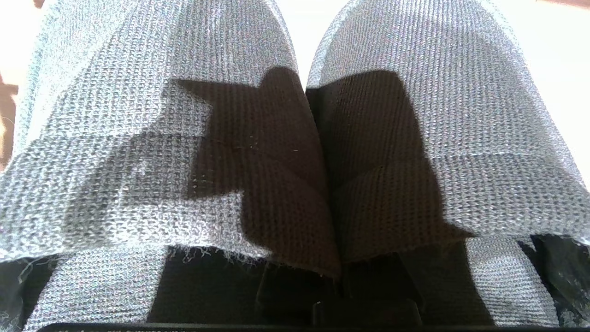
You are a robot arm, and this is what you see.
### Report the depth value at the surface at (574, 97). Answer in a sentence.
It's 40.0 cm away.

### Work out how far the surface at (553, 45) is from the camera's viewpoint. Tell me briefly.
Roughly 37.6 cm from the viewpoint.

### camera to the surface at (564, 75) distance pls
Answer in a sentence.
I'd say 38.9 cm.

### 20 cm — is the surface at (576, 74) closer than that to the camera? Write 1 for yes and 0 for no.
0

### What is the distance between the camera and the surface at (569, 46)? Tell me briefly.
Somewhere near 37.6 cm.

### Need depth of the surface at (565, 31) from the camera. Tell me briefly.
Around 37.0 cm.

### distance from the surface at (576, 74) to the surface at (565, 31)? Tell me briefly.
Just about 6.1 cm.

### Estimate the real-world distance between the surface at (553, 45) and the surface at (574, 97). Tell me briefly.
About 8.1 cm.

